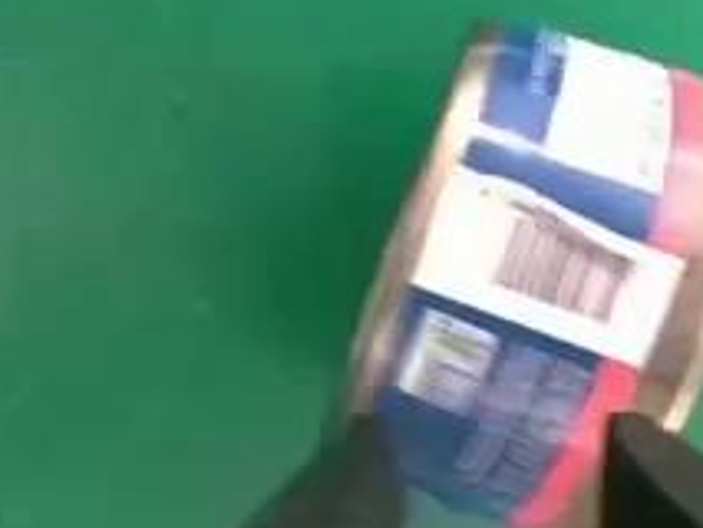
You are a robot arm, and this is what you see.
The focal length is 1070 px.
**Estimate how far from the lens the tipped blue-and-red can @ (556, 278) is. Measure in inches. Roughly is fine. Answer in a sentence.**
The tipped blue-and-red can @ (556, 278) has a depth from the camera of 5 inches.

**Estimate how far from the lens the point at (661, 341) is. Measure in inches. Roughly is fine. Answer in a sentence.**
The point at (661, 341) has a depth from the camera of 5 inches.

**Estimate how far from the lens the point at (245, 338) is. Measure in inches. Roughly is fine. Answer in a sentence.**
The point at (245, 338) has a depth from the camera of 9 inches.

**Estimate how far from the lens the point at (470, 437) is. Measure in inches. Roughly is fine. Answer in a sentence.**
The point at (470, 437) has a depth from the camera of 5 inches.

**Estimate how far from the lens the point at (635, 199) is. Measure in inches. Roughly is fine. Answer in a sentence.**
The point at (635, 199) has a depth from the camera of 5 inches.

